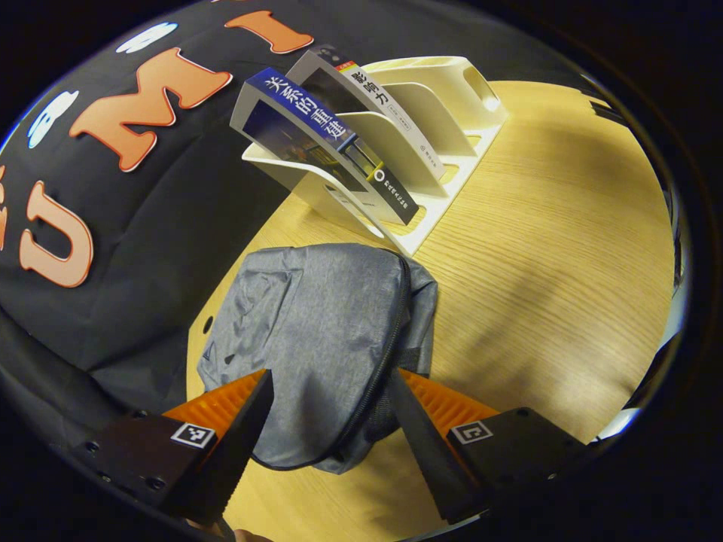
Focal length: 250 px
<question>How far is the white bookshelf near [395, 153] from me, looking through this camera? Measure in centimetres. Answer in a sentence.</question>
<answer>It's roughly 22.9cm from the lens.</answer>
<question>Estimate the distance that separates the white-spined book near [382, 109] and the blue-spined book near [311, 124]. Measure in centimetres. Answer in a sentence.</question>
<answer>That's roughly 9.3cm.</answer>
<question>the grey schoolbag near [318, 331] further than 37cm from cam
Write 1 for yes and 0 for no.</question>
<answer>0</answer>
